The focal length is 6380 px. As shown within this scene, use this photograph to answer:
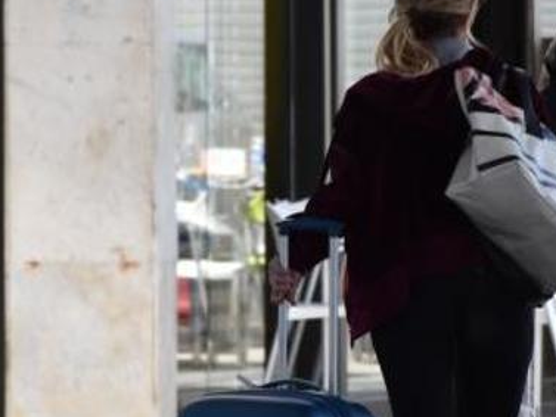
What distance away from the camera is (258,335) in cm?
2792

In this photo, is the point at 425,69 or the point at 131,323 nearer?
the point at 425,69

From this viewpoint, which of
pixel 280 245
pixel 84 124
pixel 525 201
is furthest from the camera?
pixel 84 124

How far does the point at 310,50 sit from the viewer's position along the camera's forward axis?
91.8 feet

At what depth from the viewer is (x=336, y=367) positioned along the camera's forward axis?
14.4 metres

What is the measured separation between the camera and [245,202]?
27.9 m

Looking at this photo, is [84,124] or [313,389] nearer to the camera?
[313,389]

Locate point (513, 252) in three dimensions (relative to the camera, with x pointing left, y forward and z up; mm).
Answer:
(-527, 14247, -99)

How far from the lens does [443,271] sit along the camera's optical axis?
14375mm

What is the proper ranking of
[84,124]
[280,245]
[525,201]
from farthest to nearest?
1. [84,124]
2. [280,245]
3. [525,201]

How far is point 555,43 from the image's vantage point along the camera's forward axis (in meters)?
16.0

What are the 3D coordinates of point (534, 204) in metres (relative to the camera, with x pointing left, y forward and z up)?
(-0.57, 14.11, 0.01)

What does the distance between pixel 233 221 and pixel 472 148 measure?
13.6 m

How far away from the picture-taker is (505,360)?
1444 centimetres

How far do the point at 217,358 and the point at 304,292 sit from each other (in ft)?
1.90

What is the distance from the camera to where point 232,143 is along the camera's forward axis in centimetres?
2774

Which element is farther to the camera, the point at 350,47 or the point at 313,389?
the point at 350,47

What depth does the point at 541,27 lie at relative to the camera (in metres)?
27.4

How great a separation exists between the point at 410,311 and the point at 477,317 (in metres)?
0.15

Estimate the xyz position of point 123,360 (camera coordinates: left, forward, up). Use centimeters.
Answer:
(61, 2530, -60)

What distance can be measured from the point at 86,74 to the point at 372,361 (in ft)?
11.3

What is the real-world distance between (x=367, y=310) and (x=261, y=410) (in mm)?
682

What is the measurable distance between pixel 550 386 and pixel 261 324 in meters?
1.45
